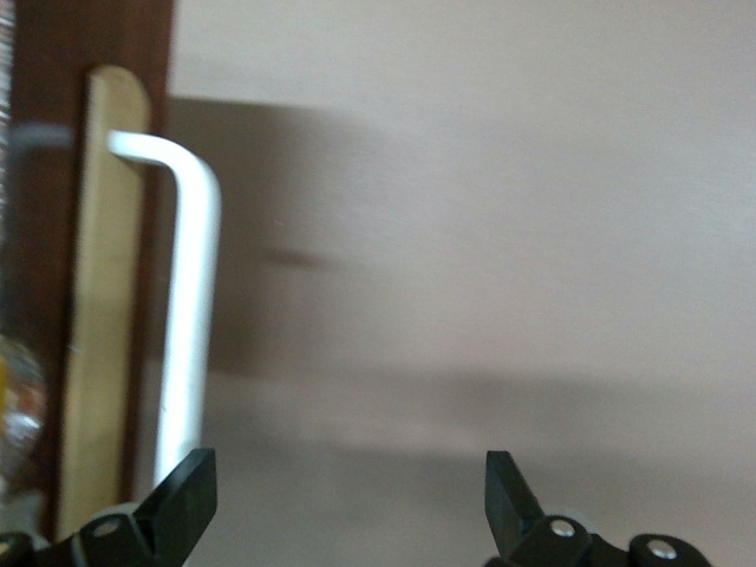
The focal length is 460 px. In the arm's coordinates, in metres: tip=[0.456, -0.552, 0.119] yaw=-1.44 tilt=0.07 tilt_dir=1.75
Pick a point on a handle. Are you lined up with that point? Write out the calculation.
Handle: pixel (189, 307)
Spot straight below the gripper: (379, 366)
Gap right in the image ≈ -0.058 m
Gap up in the image ≈ 0.056 m
Image right, in the arm's axes = (cos(yaw), sin(yaw)) = (cos(-1.44), sin(-1.44)) = (0.130, -0.991)
Image up, in the arm's axes = (-sin(yaw), cos(yaw)) = (0.991, 0.130)
Move = gap right × image right + gap up × image up = -0.058 × (0.130, -0.991) + 0.056 × (0.991, 0.130) = (0.048, 0.065) m
New position = tip + move = (0.456, -0.552) + (0.048, 0.065) = (0.504, -0.487) m
Length of the move = √(0.048² + 0.065²) = 0.081 m
Lined up (within 0.02 m)? 0.081 ≥ 0.02, so no
